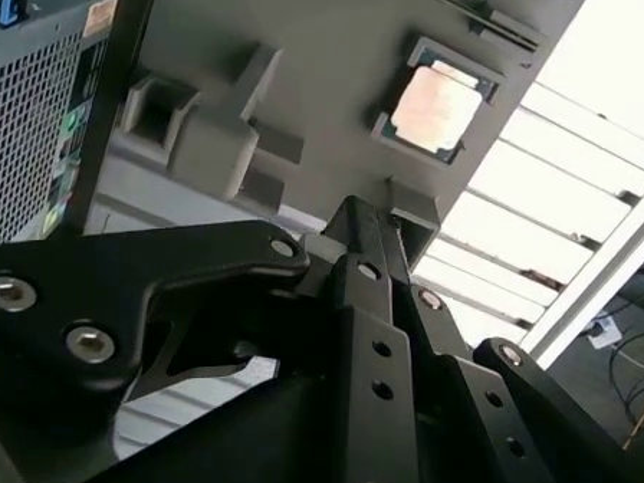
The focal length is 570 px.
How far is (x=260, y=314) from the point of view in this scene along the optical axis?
0.352 ft

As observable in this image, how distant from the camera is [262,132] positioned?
347mm

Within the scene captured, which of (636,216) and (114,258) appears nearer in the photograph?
(114,258)

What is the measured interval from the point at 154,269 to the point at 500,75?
0.286 meters

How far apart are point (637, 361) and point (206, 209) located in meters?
1.435

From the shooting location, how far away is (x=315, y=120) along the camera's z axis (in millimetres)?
353

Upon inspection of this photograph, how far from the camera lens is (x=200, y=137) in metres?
0.216

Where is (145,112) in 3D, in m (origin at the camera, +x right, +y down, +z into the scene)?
(-0.104, -0.076, 0.337)

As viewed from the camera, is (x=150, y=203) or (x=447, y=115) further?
(x=150, y=203)

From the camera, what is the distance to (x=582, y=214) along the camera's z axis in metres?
0.385

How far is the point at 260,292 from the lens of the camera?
4.15 inches

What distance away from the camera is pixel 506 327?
0.435 metres

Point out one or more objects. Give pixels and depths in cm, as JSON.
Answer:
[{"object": "cpu", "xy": [442, 109], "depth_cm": 33.1}]

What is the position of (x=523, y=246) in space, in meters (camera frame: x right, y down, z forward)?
(0.142, 0.004, 0.399)

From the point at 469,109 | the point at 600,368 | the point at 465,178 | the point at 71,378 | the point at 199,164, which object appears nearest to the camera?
the point at 71,378

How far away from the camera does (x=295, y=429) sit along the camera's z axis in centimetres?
7.7

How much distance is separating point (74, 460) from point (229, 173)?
166 millimetres

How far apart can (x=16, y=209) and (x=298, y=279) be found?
0.240 metres
